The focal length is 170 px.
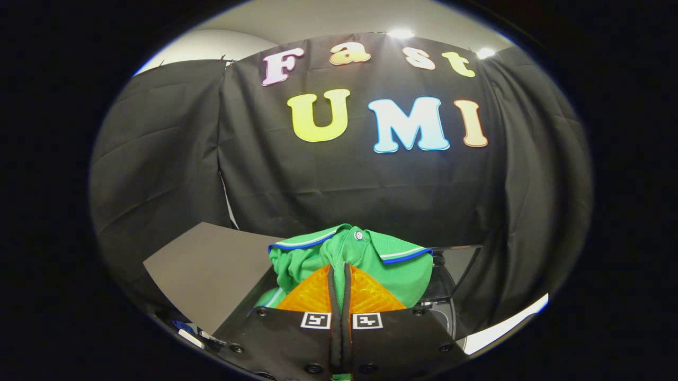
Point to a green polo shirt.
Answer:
(371, 259)

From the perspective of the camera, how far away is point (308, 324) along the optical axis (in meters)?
0.054

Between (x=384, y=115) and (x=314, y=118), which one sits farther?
(x=314, y=118)

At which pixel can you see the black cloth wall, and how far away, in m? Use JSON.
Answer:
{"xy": [371, 185], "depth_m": 0.824}

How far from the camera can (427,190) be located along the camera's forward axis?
2.507 feet

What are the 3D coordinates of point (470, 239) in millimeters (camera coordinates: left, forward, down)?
(-765, 816, 286)

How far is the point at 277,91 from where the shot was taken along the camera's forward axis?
0.745 metres

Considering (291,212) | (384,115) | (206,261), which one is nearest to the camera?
(206,261)

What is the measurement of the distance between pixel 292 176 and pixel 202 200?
0.564 m

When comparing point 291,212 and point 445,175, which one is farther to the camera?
point 291,212

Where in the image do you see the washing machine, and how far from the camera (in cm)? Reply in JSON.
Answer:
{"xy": [450, 301], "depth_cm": 31.1}

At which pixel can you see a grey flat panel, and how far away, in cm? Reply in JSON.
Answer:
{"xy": [212, 270], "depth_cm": 23.5}

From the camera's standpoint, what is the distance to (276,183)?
2.992 feet

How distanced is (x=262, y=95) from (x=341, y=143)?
59.2cm

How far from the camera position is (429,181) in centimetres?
74.7

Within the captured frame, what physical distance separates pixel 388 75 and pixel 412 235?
0.966m

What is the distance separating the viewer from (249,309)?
7.22 inches

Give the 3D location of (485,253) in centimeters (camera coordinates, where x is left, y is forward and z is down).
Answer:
(-84.3, 72.3, 37.6)

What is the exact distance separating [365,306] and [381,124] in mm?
812

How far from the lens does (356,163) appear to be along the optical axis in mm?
814

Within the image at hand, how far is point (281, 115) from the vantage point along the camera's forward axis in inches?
31.24
